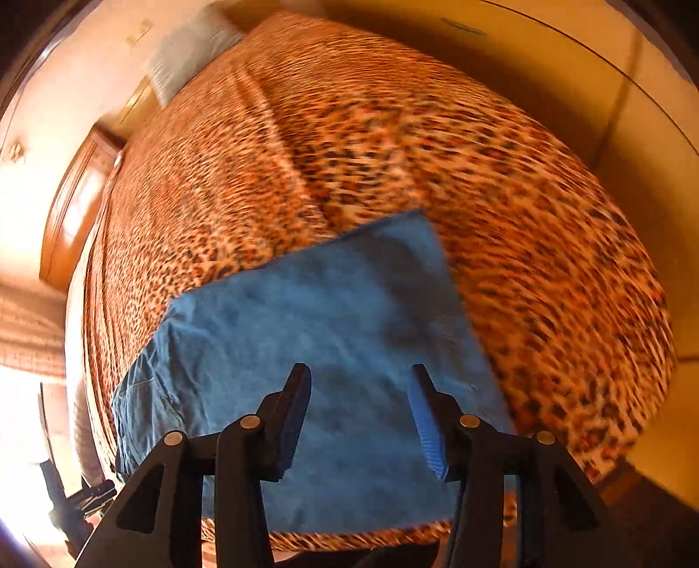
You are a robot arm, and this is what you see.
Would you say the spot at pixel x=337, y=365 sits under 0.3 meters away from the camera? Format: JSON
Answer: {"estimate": true}
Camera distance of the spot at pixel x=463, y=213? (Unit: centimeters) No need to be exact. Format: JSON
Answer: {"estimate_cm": 20}
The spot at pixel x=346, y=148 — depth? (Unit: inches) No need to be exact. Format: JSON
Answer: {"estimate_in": 10}
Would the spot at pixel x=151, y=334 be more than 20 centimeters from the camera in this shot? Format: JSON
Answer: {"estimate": true}
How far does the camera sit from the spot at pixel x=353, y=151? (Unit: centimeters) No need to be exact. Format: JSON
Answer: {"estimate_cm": 26}
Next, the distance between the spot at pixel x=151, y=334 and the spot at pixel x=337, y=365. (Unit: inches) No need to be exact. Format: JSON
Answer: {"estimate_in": 13}
